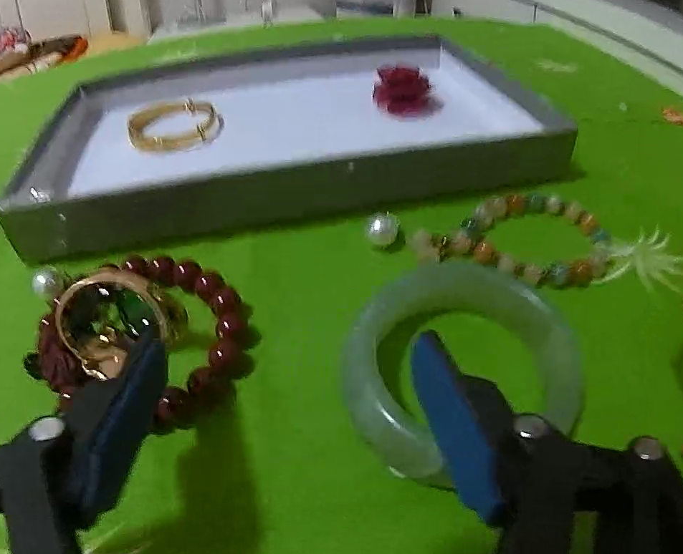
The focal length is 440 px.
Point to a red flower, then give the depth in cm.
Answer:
(403, 90), 26.3 cm

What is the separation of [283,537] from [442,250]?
0.12 m

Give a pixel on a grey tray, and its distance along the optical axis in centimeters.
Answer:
(292,196), 18.6 centimeters

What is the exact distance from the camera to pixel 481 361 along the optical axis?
14.8cm

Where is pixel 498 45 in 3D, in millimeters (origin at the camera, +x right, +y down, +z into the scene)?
(180, -246, 416)

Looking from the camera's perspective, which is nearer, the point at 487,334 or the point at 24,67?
the point at 487,334

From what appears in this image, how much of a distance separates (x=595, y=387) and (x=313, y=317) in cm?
10.8

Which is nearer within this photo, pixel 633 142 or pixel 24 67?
pixel 633 142

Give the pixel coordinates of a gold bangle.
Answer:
(175, 124)

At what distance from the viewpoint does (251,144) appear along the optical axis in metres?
0.24

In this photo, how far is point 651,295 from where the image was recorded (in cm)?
16.5

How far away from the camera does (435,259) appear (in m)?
0.18

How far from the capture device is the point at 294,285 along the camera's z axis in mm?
172

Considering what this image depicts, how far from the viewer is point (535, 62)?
14.95 inches

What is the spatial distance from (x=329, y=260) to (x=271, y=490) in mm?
96

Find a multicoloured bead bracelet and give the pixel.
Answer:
[514, 239]

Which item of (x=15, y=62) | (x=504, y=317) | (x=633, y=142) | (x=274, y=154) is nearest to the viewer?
(x=504, y=317)

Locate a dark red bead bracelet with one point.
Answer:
(177,325)

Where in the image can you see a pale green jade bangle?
[464, 361]

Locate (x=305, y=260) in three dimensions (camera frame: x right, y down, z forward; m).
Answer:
(-0.015, -0.007, 0.182)

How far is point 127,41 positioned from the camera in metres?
1.07

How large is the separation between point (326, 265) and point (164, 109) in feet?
0.61

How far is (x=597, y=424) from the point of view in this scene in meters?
0.13
